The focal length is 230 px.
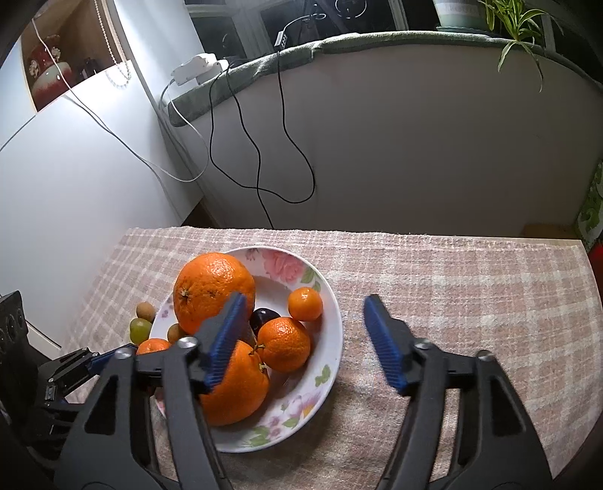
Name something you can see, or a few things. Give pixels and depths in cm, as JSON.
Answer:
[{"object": "small mandarin", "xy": [305, 303], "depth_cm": 14.5}, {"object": "flowered white plate", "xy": [332, 339], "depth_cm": 14.0}]

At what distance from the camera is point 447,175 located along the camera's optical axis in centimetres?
42.0

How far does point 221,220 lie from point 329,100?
54.7cm

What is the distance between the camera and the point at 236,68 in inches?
14.87

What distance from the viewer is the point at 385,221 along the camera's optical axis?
57.1 centimetres

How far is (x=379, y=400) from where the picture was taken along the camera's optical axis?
12.5 centimetres

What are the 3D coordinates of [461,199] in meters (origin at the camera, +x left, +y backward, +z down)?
(-0.370, -0.448, -0.090)

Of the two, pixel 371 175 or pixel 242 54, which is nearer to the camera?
pixel 371 175

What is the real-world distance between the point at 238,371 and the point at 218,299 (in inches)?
2.15

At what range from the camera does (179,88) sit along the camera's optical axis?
497 mm

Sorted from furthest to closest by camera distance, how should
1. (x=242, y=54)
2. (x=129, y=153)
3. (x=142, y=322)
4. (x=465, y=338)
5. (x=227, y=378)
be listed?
1. (x=242, y=54)
2. (x=129, y=153)
3. (x=142, y=322)
4. (x=465, y=338)
5. (x=227, y=378)

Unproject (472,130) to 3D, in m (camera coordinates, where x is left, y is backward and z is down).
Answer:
(-0.329, -0.326, -0.209)

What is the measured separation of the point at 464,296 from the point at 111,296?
487 millimetres

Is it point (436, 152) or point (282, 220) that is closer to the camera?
point (436, 152)

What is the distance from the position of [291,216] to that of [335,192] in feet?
0.525

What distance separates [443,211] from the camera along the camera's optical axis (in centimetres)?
49.0

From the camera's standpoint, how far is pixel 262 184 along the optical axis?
594 mm

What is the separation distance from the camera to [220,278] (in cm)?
15.8
